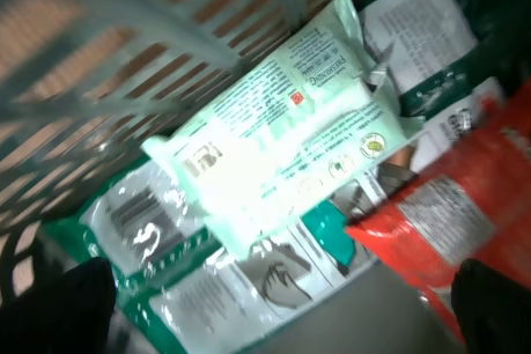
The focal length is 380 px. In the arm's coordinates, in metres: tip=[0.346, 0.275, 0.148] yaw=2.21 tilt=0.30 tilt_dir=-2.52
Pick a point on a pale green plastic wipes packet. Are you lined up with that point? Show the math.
Pale green plastic wipes packet: at (296, 128)
Going straight down, the gripper lands at: (277, 180)
Error right in the image ≈ 0.010 m
Error up in the image ≈ 0.026 m
Image right, in the arm's axes = (cos(yaw), sin(yaw)) = (cos(2.21), sin(2.21)) = (-0.597, 0.803)
Image up, in the arm's axes = (-sin(yaw), cos(yaw)) = (-0.803, -0.597)
Move = error right * image right + error up * image up = 0.010 * (-0.597, 0.803) + 0.026 * (-0.803, -0.597) = (-0.027, -0.007) m
Goal = tip + move = (0.346, 0.275) + (-0.027, -0.007) = (0.319, 0.268) m
Distance to move = sqrt((-0.027)^2 + (-0.007)^2) = 0.028 m
Lined up (within 0.02 m)? 0.028 >= 0.02, so no
